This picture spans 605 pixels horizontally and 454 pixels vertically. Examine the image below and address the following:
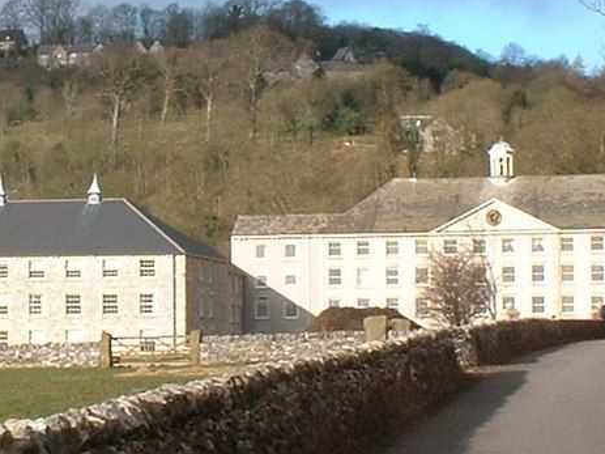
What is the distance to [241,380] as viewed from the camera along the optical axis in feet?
41.8

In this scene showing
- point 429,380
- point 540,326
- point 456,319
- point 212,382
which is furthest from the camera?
point 456,319

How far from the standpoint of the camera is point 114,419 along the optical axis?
30.5ft

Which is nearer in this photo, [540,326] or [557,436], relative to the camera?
[557,436]

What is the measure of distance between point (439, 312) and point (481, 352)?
117 ft

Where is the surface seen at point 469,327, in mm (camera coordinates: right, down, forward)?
(3827, 2305, 35626)

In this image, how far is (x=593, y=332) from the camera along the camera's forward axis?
6843cm

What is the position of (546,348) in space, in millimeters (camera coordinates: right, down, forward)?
(7809, 3887, 49882)

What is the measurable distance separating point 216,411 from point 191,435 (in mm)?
870

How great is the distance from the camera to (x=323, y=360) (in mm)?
16687

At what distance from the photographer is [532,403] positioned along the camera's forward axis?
24.4 m

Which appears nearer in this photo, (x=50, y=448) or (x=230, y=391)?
(x=50, y=448)

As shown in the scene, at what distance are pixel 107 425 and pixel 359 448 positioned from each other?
27.7ft

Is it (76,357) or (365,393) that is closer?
(365,393)

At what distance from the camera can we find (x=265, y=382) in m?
13.6

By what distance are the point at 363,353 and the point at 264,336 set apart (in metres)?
39.6

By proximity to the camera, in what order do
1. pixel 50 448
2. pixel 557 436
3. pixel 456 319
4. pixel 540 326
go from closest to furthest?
pixel 50 448 → pixel 557 436 → pixel 540 326 → pixel 456 319

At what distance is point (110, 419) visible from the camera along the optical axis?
923 cm

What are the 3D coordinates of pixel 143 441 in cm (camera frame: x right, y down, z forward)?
(-101, 136, 978)

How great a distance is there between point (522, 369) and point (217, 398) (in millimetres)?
24244

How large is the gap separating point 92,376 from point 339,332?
14552 millimetres

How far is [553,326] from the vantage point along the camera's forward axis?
56258 millimetres

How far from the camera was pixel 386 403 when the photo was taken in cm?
2015
